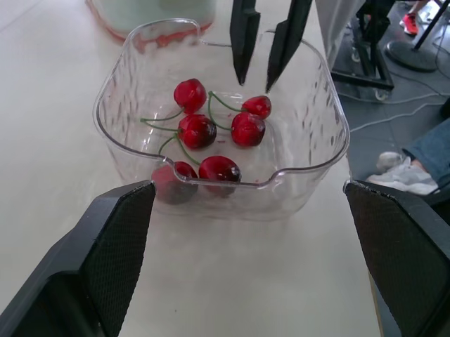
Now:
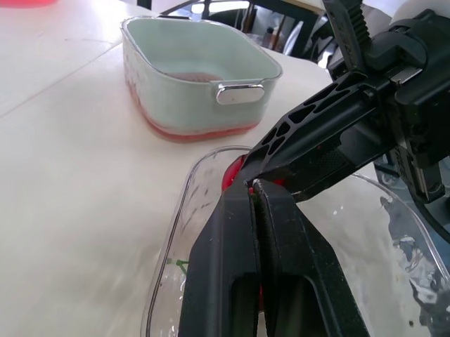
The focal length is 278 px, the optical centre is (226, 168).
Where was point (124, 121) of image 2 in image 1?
[89, 36]
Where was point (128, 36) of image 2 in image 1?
out of view
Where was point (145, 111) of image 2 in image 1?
[104, 21]
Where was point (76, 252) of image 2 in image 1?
[63, 125]
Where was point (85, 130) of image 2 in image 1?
[56, 46]
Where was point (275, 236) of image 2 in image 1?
on the gripper
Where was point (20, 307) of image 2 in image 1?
[29, 157]
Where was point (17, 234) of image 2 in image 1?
[17, 118]
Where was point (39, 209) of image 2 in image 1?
[30, 102]
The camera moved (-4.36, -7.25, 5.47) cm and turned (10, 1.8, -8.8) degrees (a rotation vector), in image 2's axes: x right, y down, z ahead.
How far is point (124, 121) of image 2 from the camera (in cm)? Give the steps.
Same point in image 1: (89, 36)
Lens distortion: small
With the camera's turn undone = (89, 36) rotated by (-10, -1.8, 8.8) degrees = (105, 71)
Disparity in y = 71 − 121 = -50 px
Pixels from centre = 71 − 168 = -97 px
Depth = (focal length × move down − pixels from centre × move ahead) / disparity = (278 × (-7.25) − (-97) × 5.47) / (-50) = (-2015.5 − (-530.59)) / (-50) = -1484.91 / (-50) = 29.7 cm
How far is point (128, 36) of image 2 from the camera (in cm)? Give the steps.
Same point in image 1: out of view, so can't triangulate
Estimated depth ≈ 26.4 cm
